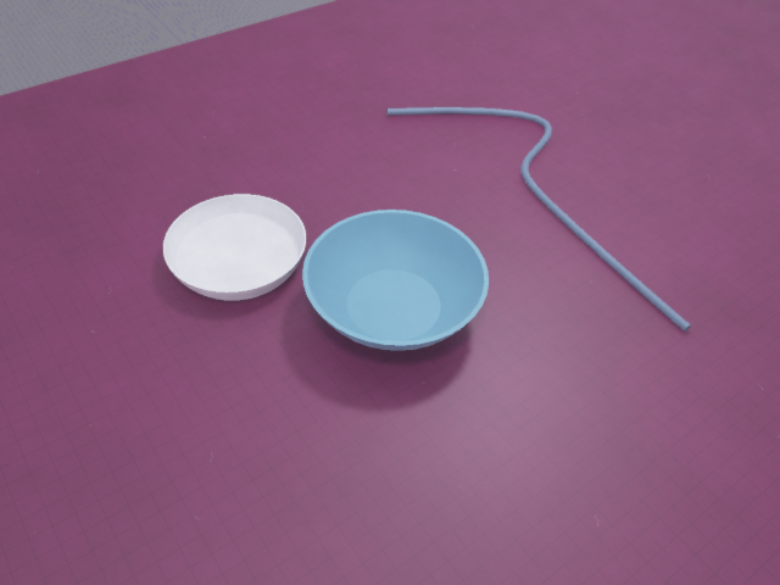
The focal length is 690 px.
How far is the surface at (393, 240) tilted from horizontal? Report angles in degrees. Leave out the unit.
52
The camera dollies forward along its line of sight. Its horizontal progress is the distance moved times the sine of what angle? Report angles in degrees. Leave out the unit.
42
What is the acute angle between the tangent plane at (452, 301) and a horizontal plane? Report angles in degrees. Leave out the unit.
41
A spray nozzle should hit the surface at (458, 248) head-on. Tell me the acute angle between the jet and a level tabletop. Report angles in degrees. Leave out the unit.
27
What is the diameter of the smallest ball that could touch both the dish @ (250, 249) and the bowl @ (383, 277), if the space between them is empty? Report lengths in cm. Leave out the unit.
2
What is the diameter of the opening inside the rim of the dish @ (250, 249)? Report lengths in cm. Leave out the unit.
10
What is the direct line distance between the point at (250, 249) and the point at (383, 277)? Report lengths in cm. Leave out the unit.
10
